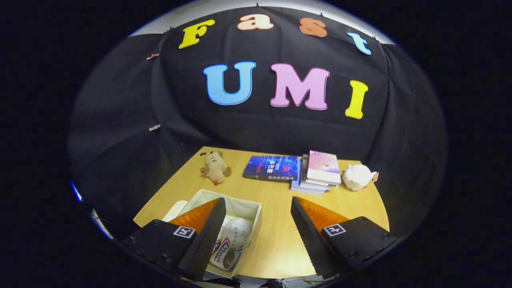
The tan plush toy at <216, 167> lies at a distance from the blue book at <272, 167> of about 28 cm.
The point at <259, 70> lies at a distance from the pale wooden table at <275, 224> of about 89 cm.
The storage box at <248, 210> lies at a distance from the white plush at <357, 176> of about 53 cm.
The point at <265, 221> lies at a distance from the point at <310, 116> of about 72 cm.
